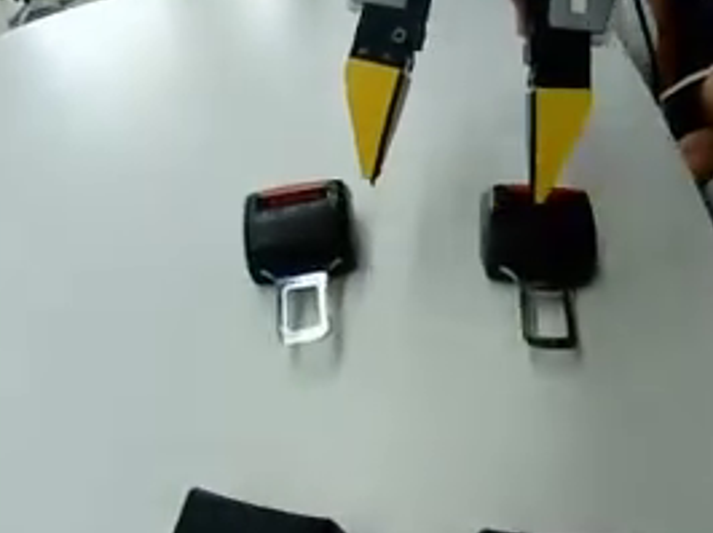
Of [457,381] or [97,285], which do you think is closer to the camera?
[457,381]

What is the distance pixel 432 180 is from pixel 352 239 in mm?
60

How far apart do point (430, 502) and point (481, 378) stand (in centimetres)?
5.4

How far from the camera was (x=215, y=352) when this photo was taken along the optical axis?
23.2 centimetres

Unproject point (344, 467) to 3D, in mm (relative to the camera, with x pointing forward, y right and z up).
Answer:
(191, -5, -70)

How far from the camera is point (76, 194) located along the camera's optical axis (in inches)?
13.04

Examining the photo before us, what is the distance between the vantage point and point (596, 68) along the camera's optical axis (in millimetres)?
397

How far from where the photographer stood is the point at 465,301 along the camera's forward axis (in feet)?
0.785

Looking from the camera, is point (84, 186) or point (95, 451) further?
point (84, 186)

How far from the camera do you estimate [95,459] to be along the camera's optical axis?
0.201 metres

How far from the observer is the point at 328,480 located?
188mm

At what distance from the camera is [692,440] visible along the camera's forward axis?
18.2 centimetres

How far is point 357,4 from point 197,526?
0.189 metres

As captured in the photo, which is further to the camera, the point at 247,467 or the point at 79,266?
the point at 79,266

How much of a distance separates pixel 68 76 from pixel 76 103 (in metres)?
0.085

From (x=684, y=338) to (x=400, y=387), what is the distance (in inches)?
4.95

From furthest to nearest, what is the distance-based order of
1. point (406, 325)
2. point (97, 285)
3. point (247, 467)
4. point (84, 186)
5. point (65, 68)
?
point (65, 68) → point (84, 186) → point (97, 285) → point (406, 325) → point (247, 467)

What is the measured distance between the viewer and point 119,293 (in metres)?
0.263

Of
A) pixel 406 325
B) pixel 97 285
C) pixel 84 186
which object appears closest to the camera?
pixel 406 325

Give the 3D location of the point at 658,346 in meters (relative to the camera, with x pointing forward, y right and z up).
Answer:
(0.214, 0.127, -0.031)

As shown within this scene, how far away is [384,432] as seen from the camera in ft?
0.655

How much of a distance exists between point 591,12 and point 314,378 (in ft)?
0.578

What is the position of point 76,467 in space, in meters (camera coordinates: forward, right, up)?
(0.198, -0.114, -0.077)
